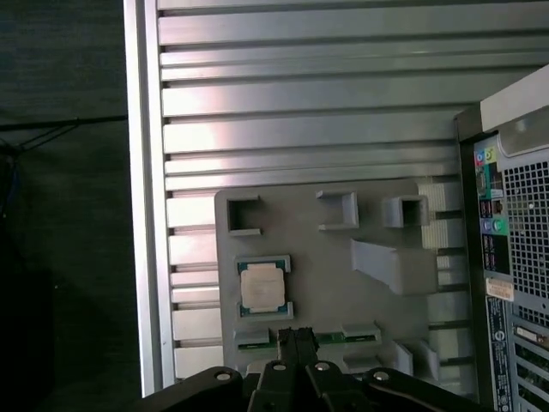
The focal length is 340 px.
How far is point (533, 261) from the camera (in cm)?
28.5
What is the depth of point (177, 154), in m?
0.369
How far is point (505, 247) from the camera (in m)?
0.317
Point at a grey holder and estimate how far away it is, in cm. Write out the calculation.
Position in the image: (407, 270)
Opposite edges: (391, 289), (396, 249)
Apparent span = √((396 − 391)² + (289 − 249)²) = 40 px
Physical span ≈ 2.8 cm
Distance from the camera = focal length × physical span ÷ apparent span = 340 × 2.8 ÷ 40 = 23.8 cm
